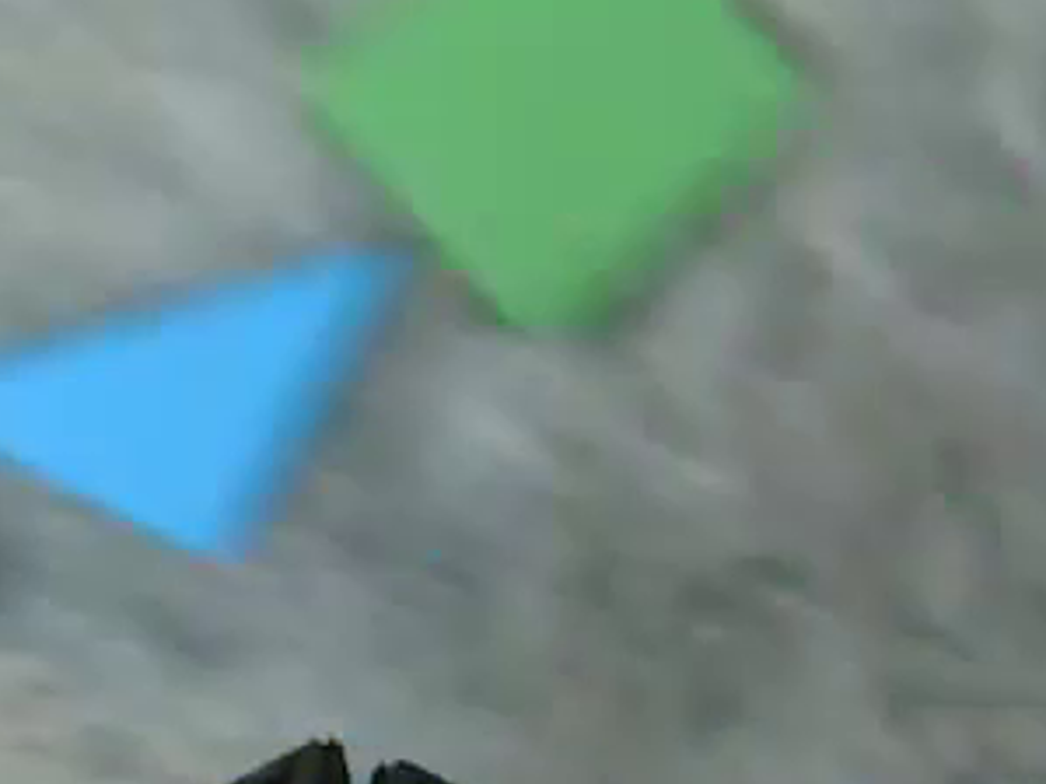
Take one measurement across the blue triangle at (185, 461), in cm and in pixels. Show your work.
Real size ≈ 2.3 cm
Opposite edges: (142, 313), (211, 552)
Size in the image = √((211 − 142)² + (552 − 313)²) = 249 px
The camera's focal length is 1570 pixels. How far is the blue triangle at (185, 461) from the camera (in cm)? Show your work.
Distance from the camera = focal length × real size ÷ size in the image = 1570 × 2.3 ÷ 249 = 14.5 cm
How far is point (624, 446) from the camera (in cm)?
15.8
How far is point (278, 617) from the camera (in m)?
0.157
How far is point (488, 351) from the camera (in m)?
0.156
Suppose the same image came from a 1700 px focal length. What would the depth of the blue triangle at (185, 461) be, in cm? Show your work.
Distance from the camera = focal length × real size ÷ size in the image = 1700 × 2.3 ÷ 249 = 15.7 cm
